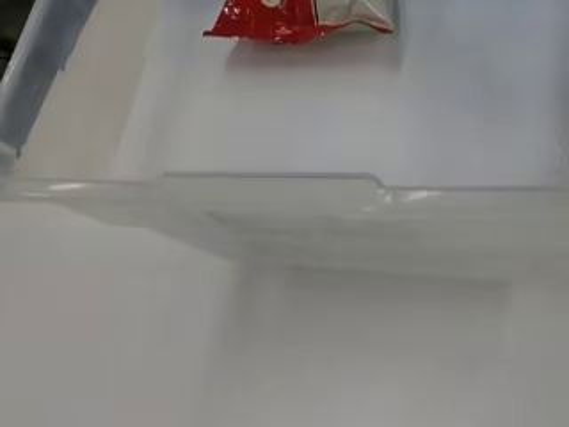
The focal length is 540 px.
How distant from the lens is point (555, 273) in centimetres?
32.9

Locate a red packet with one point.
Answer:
[297,20]

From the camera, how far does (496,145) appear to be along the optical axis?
0.365 meters

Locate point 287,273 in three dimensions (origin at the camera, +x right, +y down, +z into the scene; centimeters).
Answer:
(0.0, 4.3, 38.9)

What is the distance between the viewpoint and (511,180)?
354 millimetres

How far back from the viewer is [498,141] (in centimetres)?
36.5

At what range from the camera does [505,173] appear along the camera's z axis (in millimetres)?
356

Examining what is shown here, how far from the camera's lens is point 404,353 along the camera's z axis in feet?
1.119

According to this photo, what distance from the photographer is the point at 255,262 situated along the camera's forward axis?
1.319 ft

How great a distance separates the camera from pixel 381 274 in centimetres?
36.6

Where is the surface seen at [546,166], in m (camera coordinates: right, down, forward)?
(0.166, -0.030, 0.349)
